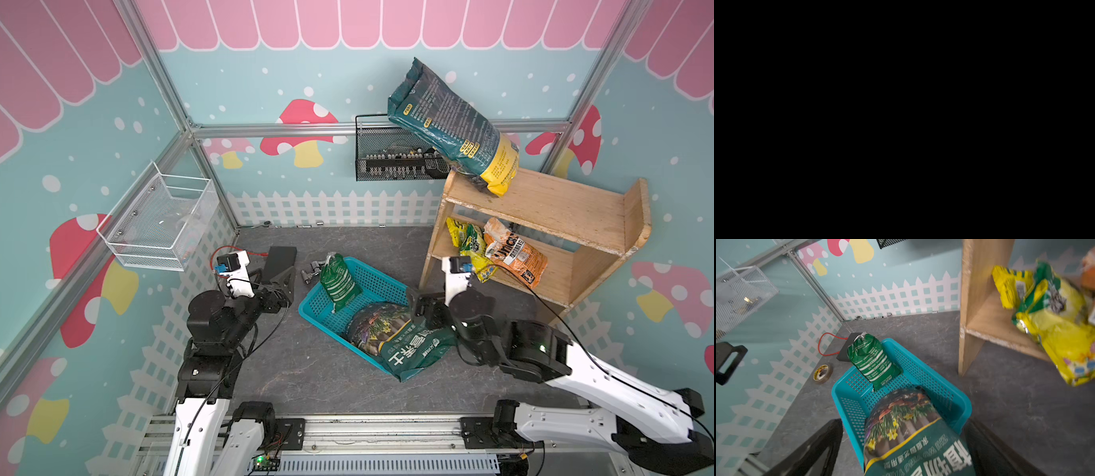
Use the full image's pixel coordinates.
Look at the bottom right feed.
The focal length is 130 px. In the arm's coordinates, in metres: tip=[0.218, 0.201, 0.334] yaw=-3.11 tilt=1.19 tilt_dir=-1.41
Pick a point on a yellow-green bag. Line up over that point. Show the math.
Yellow-green bag: pixel (1054, 321)
Spot straight below the gripper: (935, 455)
Offset right in the picture ≈ 0.187 m
Offset up in the picture ≈ 0.121 m
Picture right, in the arm's axes = (cos(yaw), sin(yaw)) = (cos(-3.11), sin(-3.11)) = (-1.000, -0.032)
Picture up, in the arm's axes = (-sin(yaw), cos(yaw)) = (0.032, -1.000)
Move = offset right × picture right + offset up × picture up = 0.187 × (-1.000, -0.032) + 0.121 × (0.032, -1.000) = (-0.183, -0.127) m
Goal = tip + move = (0.218, 0.201) + (-0.183, -0.127) = (0.035, 0.074) m
Length of the move = √((-0.183)² + (-0.127)²) = 0.223 m
Lined up to begin with (within 0.02 m)? 0.223 ≥ 0.02, so no
